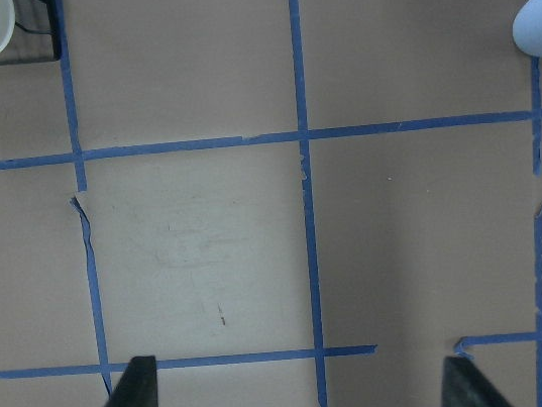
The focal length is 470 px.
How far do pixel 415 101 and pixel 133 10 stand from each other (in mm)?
305

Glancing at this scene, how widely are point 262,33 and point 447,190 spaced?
0.253 metres

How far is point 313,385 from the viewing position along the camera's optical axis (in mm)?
529

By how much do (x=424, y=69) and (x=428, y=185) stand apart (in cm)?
12.0

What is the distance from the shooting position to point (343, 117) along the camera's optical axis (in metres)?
0.489

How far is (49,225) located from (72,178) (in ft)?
0.193

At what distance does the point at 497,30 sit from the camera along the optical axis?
1.561ft

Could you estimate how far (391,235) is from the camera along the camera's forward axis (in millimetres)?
505

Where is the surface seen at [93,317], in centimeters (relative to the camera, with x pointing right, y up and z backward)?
(-19.9, -12.8, -52.0)

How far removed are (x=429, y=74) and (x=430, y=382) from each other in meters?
0.336

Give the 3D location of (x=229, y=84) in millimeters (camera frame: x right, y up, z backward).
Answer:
(-43, 124, -485)

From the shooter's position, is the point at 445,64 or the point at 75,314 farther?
the point at 75,314

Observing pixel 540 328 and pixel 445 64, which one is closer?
pixel 445 64

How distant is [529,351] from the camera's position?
1.708ft

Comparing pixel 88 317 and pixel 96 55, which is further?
pixel 88 317

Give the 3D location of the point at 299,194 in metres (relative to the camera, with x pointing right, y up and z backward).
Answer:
(0.030, 0.010, -0.500)

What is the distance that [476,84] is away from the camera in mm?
483

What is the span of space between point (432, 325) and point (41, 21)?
0.522 m

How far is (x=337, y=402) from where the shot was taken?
531 millimetres

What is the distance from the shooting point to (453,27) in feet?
1.561

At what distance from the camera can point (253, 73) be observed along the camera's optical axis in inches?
19.01
